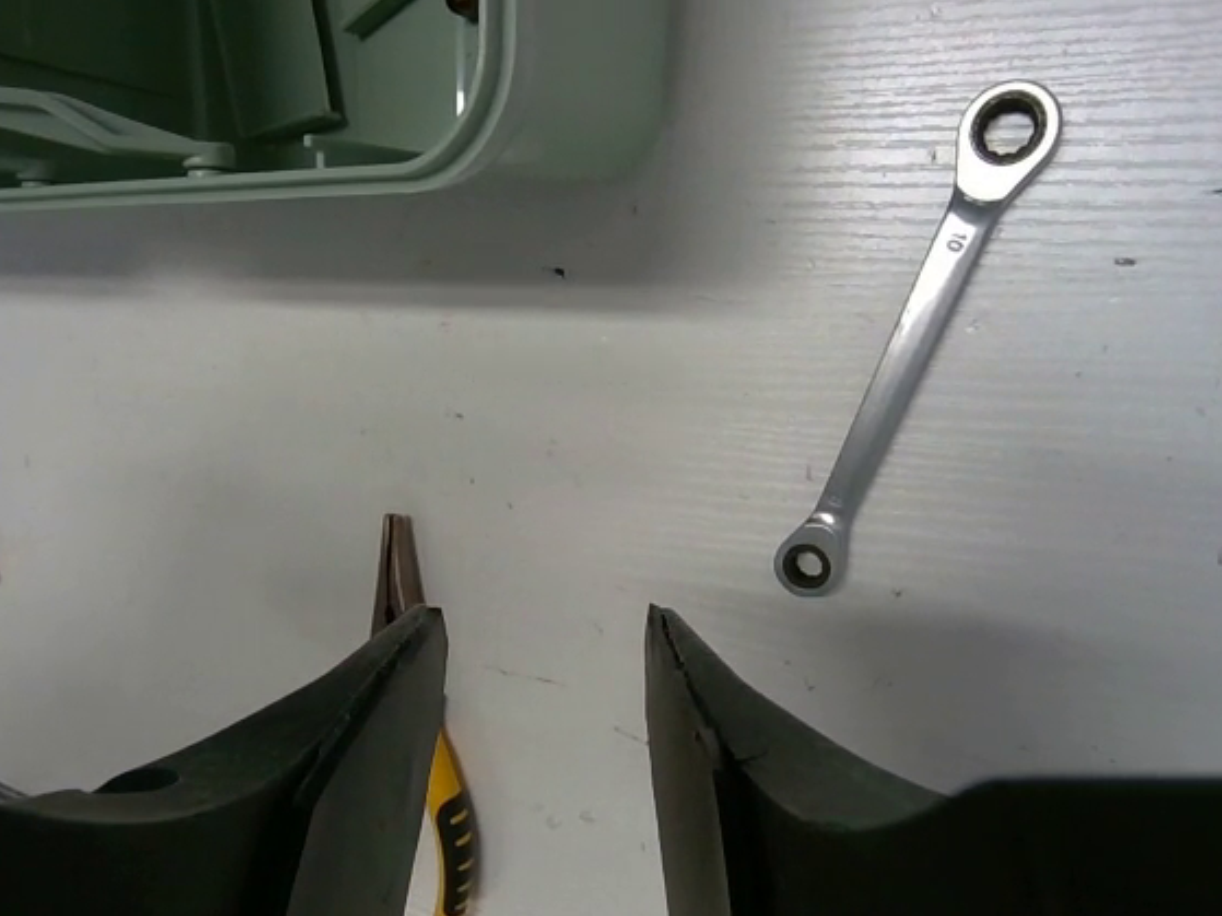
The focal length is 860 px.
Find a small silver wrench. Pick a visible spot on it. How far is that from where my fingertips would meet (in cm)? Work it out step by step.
Where the fingertips would meet: at (543, 626), depth ≈ 14.9 cm
Small silver wrench: at (809, 562), depth ≈ 25.0 cm
Forward = object depth − fingertip depth = 25.0 − 14.9 = 10.1 cm
Right of the fingertips ≈ 7.3 cm
Down from the fingertips ≈ -0.7 cm
Distance = √(forward² + right² + down²) = √(10.1² + 7.3² + (-0.7)²) = 12.5 cm
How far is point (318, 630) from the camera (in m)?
0.352
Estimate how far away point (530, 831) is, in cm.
32.2
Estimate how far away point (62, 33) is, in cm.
26.5
